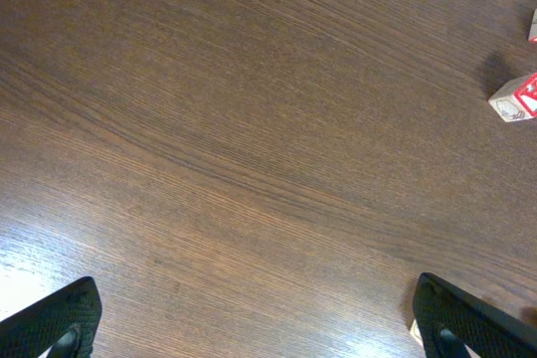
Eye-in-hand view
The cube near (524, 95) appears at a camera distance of 29 centimetres.
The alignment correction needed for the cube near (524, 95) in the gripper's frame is 24 centimetres to the right and 1 centimetre up.
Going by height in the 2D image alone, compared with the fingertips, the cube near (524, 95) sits higher.
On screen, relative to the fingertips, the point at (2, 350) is lower.
